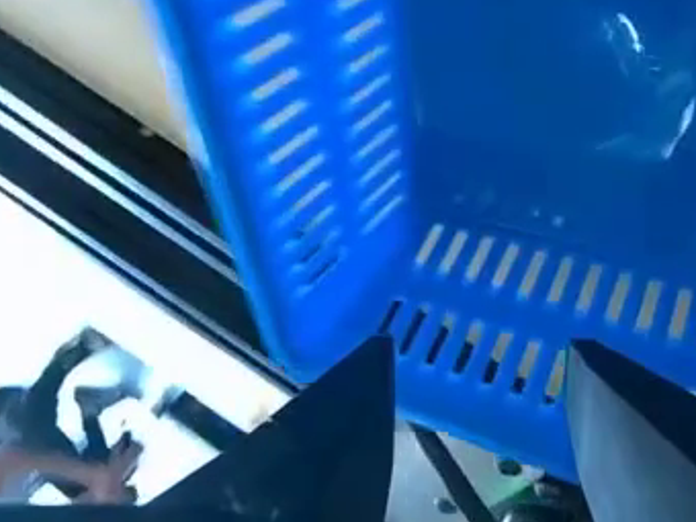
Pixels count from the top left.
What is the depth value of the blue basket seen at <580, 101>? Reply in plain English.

Depth: 6.4 in.

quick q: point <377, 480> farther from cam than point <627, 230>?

nope

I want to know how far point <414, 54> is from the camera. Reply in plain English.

The depth is 7.2 in.

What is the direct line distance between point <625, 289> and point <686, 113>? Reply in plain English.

Around 2.3 in, point to point.

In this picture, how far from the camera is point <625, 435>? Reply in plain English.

About 3.0 in from the camera.

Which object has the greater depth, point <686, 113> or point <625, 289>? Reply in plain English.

Point <625, 289> is further away.

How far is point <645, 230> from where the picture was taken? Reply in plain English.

Point <645, 230> sits about 6.9 in away.

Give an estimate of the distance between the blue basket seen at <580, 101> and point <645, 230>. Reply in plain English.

Straight line: 1.6 in.

